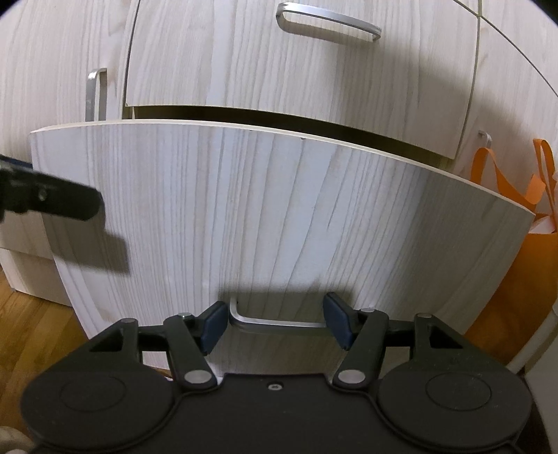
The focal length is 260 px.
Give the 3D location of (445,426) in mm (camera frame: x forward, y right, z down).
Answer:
(35, 36, 38)

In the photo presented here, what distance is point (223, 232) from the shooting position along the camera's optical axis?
0.125 metres

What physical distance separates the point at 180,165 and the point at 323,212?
7.0cm

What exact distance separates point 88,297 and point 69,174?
0.092 metres

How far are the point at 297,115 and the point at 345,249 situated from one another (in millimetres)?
152

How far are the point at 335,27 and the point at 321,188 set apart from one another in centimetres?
18.4

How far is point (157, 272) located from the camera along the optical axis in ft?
0.452

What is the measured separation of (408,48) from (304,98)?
128mm

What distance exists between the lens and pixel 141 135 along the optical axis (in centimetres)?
9.7

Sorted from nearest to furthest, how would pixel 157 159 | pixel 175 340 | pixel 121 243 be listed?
pixel 175 340
pixel 157 159
pixel 121 243

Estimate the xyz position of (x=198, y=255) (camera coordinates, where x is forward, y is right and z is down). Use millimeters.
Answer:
(132, -39, 7)

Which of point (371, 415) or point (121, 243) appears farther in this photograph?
point (121, 243)

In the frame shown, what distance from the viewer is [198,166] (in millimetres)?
108

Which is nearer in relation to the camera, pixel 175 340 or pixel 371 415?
pixel 371 415

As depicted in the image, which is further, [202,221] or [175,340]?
[202,221]

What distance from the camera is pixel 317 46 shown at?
7.28 inches

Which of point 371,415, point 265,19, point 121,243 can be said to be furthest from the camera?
point 265,19

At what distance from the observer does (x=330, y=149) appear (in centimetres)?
10.6

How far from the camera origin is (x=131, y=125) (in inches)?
3.69

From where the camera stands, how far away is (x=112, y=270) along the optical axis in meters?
0.136

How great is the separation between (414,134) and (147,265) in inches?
10.77

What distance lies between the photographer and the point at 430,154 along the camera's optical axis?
25.6 centimetres

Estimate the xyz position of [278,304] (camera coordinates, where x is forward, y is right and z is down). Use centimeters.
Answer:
(14.4, 0.2, 3.5)
